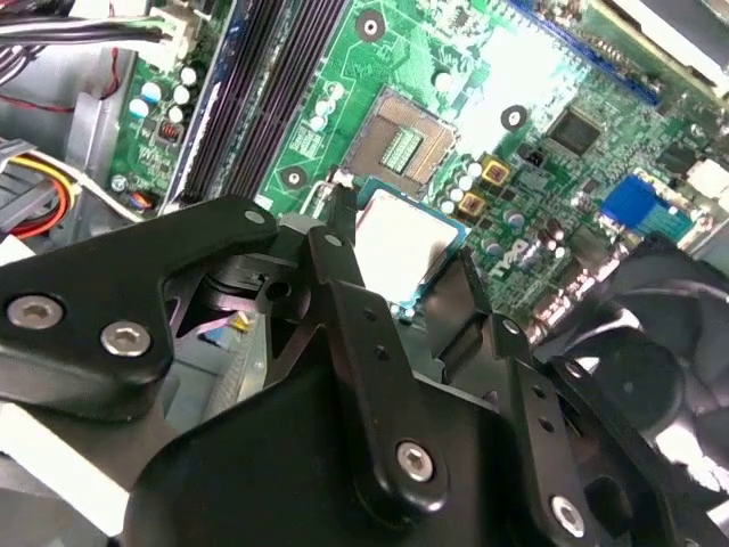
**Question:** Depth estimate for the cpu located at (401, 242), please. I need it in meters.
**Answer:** 0.147 metres

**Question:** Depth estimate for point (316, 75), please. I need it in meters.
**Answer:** 0.193 metres

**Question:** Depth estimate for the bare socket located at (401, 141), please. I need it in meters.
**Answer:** 0.208 metres

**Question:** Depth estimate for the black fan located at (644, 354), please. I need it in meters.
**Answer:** 0.162 metres

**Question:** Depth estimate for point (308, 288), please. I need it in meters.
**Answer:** 0.101 metres

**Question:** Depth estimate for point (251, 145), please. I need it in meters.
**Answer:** 0.206 metres

